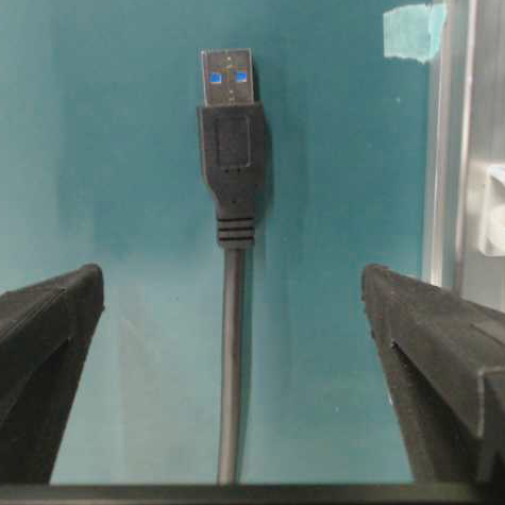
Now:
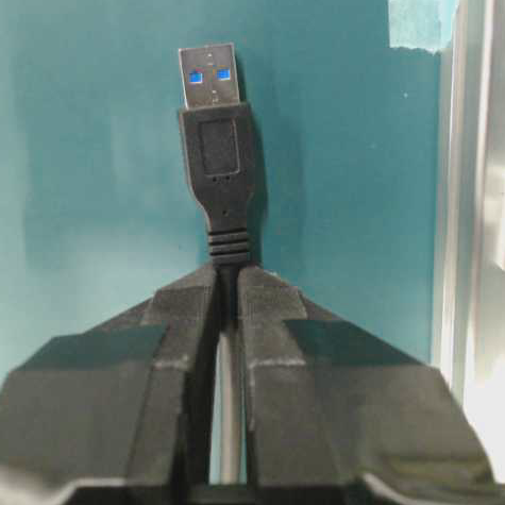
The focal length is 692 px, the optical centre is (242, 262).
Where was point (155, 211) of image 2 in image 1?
[171, 200]
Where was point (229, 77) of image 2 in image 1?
[245, 79]
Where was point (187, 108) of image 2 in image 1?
[206, 106]
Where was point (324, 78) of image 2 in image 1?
[327, 83]
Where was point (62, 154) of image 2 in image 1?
[89, 147]
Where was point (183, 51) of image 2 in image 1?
[205, 54]
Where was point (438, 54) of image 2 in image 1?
[427, 63]
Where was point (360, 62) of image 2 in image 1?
[359, 69]
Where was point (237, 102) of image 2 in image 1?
[251, 102]
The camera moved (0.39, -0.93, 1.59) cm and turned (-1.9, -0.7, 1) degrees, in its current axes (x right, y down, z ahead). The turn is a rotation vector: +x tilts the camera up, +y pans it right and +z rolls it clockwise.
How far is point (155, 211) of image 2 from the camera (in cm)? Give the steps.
In image 1: (171, 200)
Lens distortion: small
Without the rotation = (171, 200) rotated by (1.9, 0.7, -1) degrees = (178, 178)
Parallax in y = 178 - 211 = -33 px
Pixels from centre = 178 - 262 = -84 px
Depth = (focal length * move down - pixels from centre * move ahead) / parallax = (692 * (-0.93) - (-84) * 1.59) / (-33) = (-643.56 - (-133.56)) / (-33) = -510 / (-33) = 15.5 cm
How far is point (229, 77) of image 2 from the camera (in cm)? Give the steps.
In image 1: (245, 79)
Lens distortion: small
Without the rotation = (245, 79) rotated by (1.9, 0.7, -1) degrees = (250, 54)
Parallax in y = 54 - 77 = -23 px
Pixels from centre = 54 - 262 = -208 px
Depth = (focal length * move down - pixels from centre * move ahead) / parallax = (692 * (-0.93) - (-208) * 1.59) / (-23) = (-643.56 - (-330.72)) / (-23) = -312.84 / (-23) = 13.6 cm
